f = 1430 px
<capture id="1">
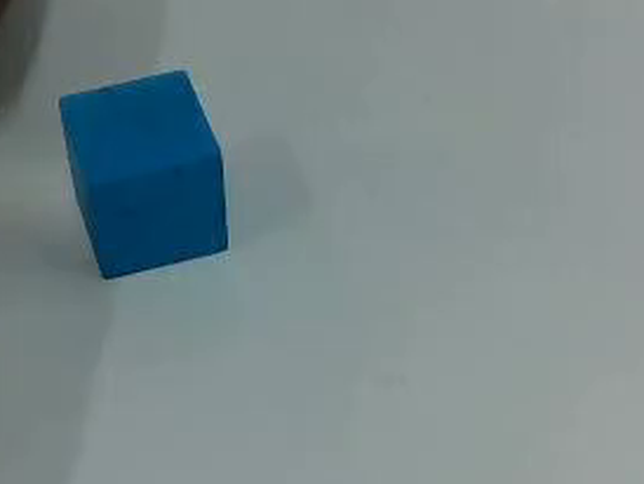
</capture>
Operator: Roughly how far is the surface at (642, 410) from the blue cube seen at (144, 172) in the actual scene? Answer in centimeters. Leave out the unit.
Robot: 19
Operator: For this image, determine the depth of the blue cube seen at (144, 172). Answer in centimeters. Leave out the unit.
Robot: 49
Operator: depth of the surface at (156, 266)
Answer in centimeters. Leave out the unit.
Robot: 53
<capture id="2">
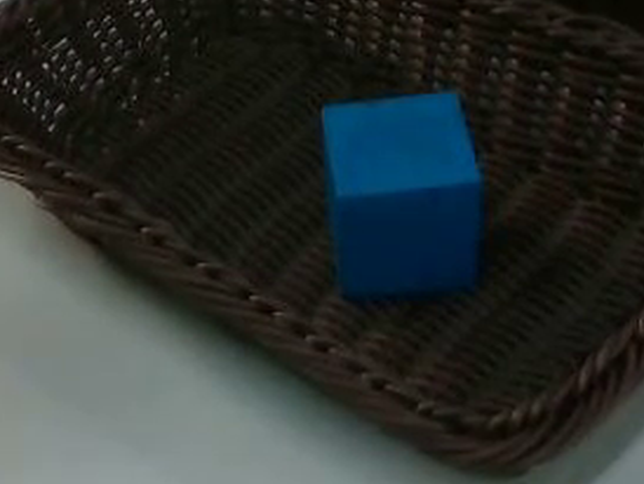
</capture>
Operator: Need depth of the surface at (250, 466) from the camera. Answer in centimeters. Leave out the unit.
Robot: 48
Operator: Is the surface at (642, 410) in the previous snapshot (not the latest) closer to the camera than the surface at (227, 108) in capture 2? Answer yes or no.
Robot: yes
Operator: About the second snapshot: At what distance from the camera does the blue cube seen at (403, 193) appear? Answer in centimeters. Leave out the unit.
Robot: 48
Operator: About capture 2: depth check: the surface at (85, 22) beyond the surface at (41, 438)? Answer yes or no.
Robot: yes
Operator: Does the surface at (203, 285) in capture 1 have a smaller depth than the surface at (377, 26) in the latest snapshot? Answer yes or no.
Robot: yes
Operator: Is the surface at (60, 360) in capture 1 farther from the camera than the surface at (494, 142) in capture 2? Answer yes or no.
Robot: no
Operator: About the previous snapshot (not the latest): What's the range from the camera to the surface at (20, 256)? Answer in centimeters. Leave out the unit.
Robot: 53
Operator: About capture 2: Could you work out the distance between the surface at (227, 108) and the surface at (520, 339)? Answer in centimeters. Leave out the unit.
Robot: 17
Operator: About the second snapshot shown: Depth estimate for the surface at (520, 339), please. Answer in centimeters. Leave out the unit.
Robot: 50
